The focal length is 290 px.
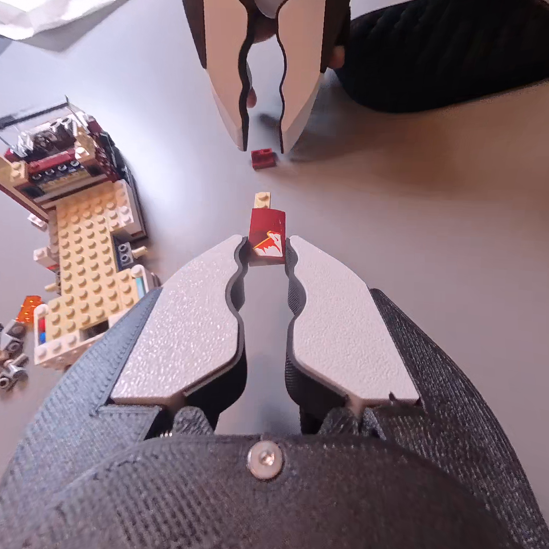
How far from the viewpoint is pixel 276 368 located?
0.517 feet

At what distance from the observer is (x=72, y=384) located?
6.6 cm

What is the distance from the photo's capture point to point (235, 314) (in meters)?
0.09

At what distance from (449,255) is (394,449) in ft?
0.50

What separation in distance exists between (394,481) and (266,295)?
0.13 metres

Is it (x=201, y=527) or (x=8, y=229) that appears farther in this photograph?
(x=8, y=229)

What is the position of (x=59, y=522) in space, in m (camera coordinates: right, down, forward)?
(-0.031, 0.036, 0.044)

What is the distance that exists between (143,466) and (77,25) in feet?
1.65

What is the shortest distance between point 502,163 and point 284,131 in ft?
0.49

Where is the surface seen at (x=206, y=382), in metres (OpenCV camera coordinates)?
(-0.016, 0.024, 0.067)

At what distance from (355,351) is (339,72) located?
26.1 cm

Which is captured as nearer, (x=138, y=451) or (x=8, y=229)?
(x=138, y=451)

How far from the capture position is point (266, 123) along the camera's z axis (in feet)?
0.78

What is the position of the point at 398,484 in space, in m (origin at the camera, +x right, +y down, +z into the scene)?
(0.020, 0.033, 0.050)

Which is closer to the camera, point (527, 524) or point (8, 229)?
point (527, 524)

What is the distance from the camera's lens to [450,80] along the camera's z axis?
0.699ft

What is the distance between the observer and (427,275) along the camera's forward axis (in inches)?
6.76

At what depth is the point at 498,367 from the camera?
149 millimetres

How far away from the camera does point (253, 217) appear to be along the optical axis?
136 mm

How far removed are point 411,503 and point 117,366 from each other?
0.06 m

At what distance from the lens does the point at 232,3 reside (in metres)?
0.16
